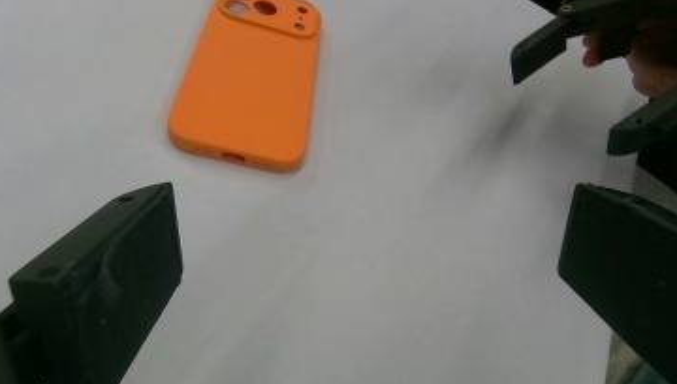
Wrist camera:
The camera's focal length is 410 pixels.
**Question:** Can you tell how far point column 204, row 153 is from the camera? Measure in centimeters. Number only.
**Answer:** 21.6

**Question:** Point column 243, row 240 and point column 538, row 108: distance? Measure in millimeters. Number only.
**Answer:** 272

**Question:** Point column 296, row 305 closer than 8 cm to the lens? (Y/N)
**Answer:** N.

